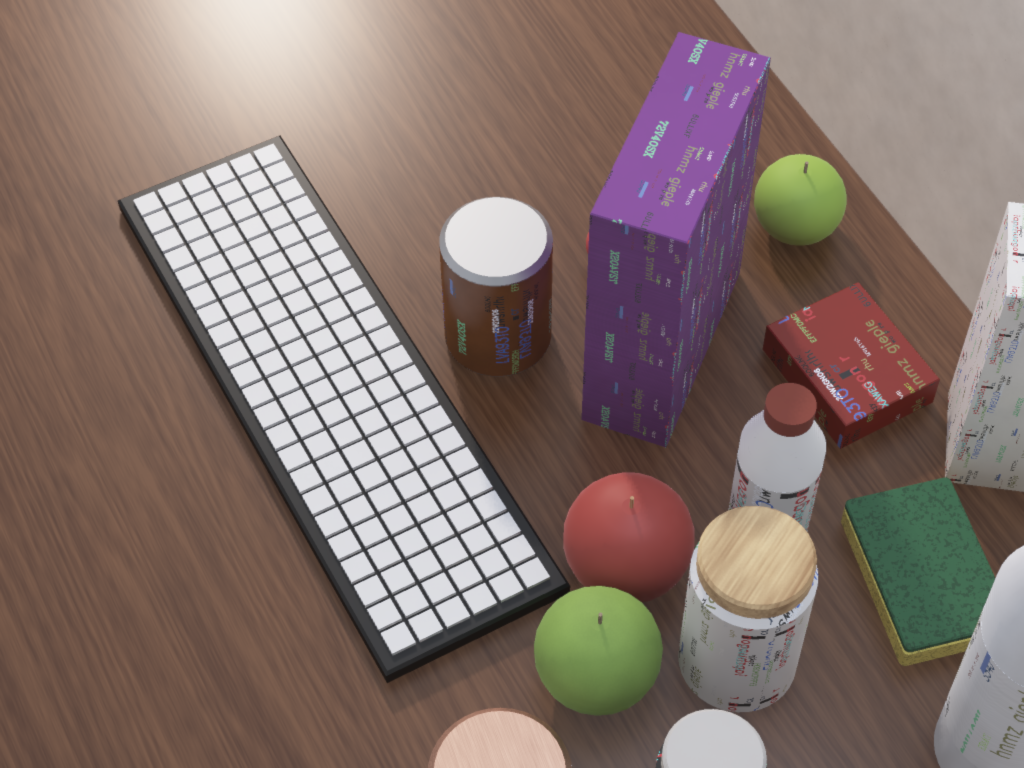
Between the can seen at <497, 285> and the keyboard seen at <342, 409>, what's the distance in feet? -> 0.5
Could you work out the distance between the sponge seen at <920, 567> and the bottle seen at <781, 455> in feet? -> 0.4
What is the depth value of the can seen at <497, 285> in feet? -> 4.1
